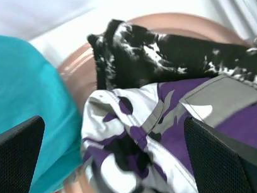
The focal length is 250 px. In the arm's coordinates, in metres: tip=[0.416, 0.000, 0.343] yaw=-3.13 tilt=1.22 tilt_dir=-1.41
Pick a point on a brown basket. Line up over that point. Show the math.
Brown basket: at (77, 62)
Where the gripper would land: (170, 142)
Offset right in the image ≈ -0.196 m
Offset up in the image ≈ 0.176 m
Image right, in the arm's axes = (cos(yaw), sin(yaw)) = (cos(-3.13), sin(-3.13)) = (-1.000, -0.012)
Image up, in the arm's axes = (-sin(yaw), cos(yaw)) = (0.012, -1.000)
Move = offset right * image right + offset up * image up = -0.196 * (-1.000, -0.012) + 0.176 * (0.012, -1.000) = (0.198, -0.174) m
Goal = tip + move = (0.416, 0.000) + (0.198, -0.174) = (0.614, -0.174) m
Length of the move = sqrt(0.198^2 + (-0.174)^2) = 0.264 m
Lined up before moving (within 0.02 m)? 0.264 >= 0.02, so no
